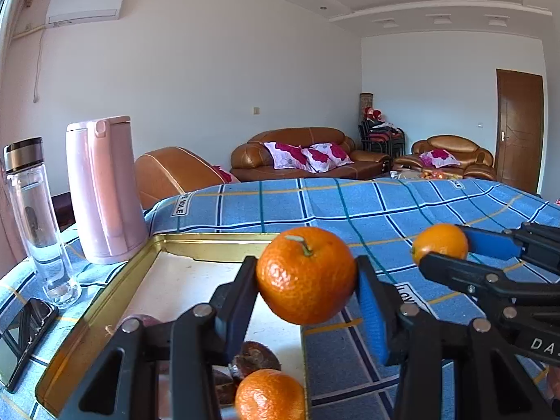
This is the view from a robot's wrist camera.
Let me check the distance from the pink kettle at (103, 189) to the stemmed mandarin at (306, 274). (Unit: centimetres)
Looks like 30.3 cm.
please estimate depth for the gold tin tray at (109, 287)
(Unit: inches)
It's about 7.1 in away.
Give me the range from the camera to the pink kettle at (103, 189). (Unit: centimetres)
24.3 cm or so.
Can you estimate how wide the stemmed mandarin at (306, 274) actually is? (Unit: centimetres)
4.1 cm or so.
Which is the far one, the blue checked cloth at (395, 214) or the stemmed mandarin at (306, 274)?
Probably the blue checked cloth.
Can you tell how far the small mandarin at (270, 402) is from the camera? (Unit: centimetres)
Roughly 10.6 cm.
